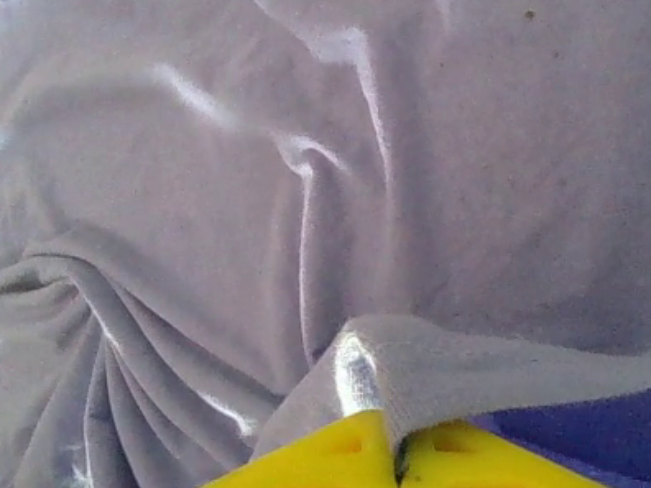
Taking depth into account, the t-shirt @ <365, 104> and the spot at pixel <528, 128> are 0.07 meters apart.
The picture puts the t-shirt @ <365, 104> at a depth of 0.24 meters.
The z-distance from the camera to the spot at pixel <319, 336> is 0.26 meters.
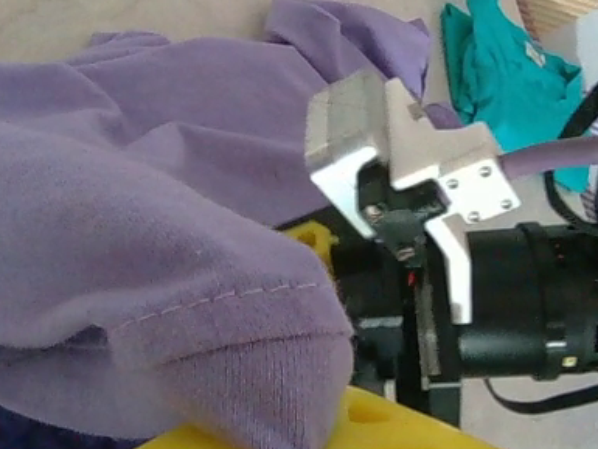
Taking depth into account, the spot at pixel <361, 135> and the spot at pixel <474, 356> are 0.10 meters apart.
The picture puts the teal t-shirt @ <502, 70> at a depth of 0.56 meters.
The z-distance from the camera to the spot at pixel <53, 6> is 0.31 meters.
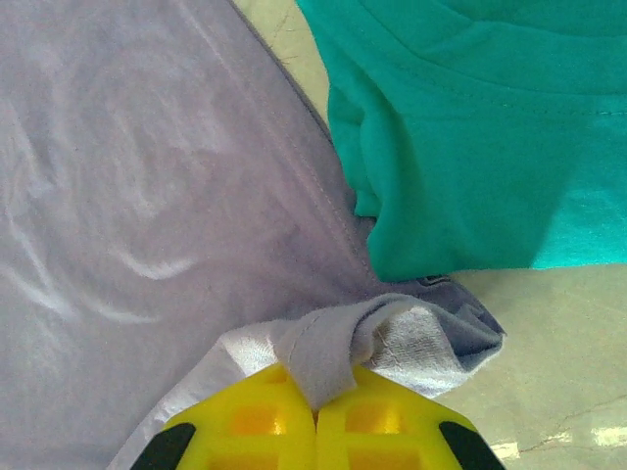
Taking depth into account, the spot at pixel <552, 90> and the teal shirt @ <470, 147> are 0.03 meters apart.
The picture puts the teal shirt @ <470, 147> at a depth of 0.12 meters.
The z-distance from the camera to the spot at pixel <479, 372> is 0.16 meters.
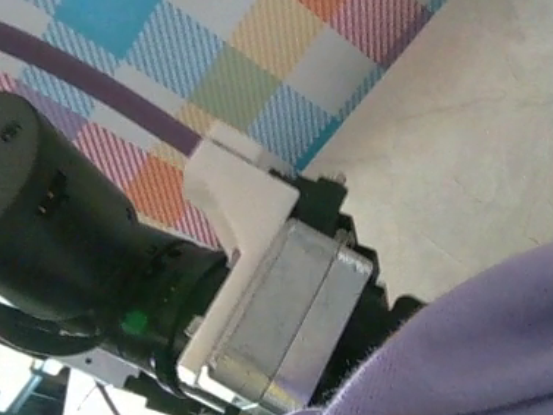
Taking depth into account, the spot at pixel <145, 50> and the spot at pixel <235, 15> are 0.11 meters apart.
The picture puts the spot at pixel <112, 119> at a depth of 0.72 meters.
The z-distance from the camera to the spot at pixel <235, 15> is 0.68 meters.
